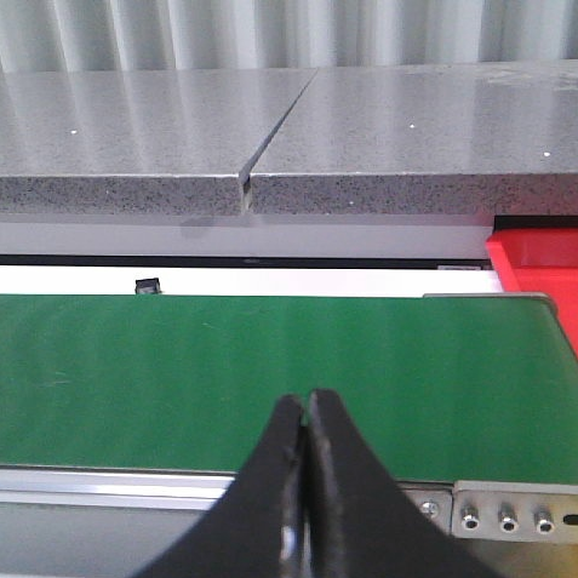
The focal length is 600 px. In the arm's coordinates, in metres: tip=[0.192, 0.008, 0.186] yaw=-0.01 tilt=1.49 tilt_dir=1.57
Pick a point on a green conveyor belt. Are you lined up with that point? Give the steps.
Green conveyor belt: at (459, 387)
Going straight down, the gripper lands: below the picture
Gap right in the picture ~ 0.063 m
Gap up in the picture ~ 0.153 m
Picture right, in the arm's axes = (cos(yaw), sin(yaw)) = (cos(-0.01), sin(-0.01)) = (1.000, -0.010)
Picture up, in the arm's axes = (-sin(yaw), cos(yaw)) = (0.010, 1.000)
Move = gap right * picture right + gap up * picture up = 0.063 * (1.000, -0.010) + 0.153 * (0.010, 1.000) = (0.065, 0.152) m
New position = tip + move = (0.192, 0.008) + (0.065, 0.152) = (0.257, 0.160) m
Length of the move = sqrt(0.065**2 + 0.152**2) = 0.165 m
Lined up (within 0.02 m)? 0.165 >= 0.02, so no
